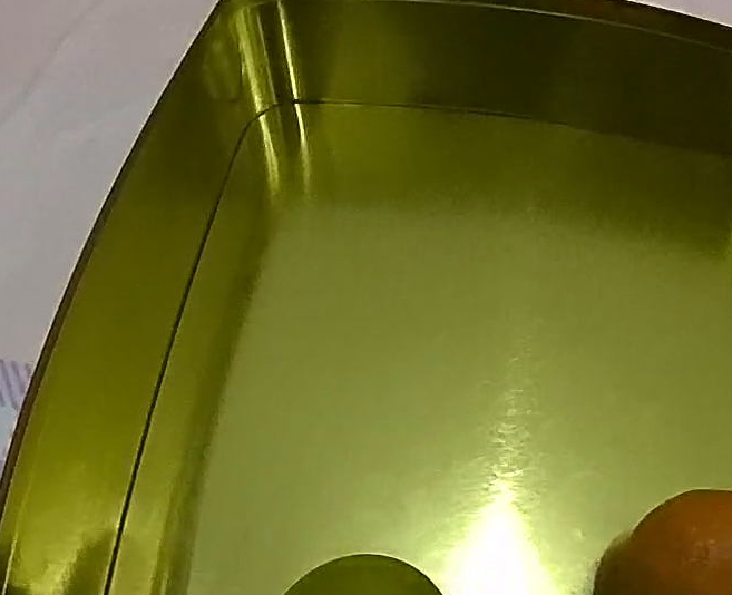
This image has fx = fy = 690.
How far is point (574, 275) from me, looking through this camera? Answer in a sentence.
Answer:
It's roughly 6.6 inches from the lens.
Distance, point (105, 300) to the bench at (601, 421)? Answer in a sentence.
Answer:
I can't tell, because I don't see any bench.
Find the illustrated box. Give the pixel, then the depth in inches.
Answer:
I can't answer that: there isn't an illustrated box in the photo.
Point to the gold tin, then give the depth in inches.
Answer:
(87, 425), 4.8 inches
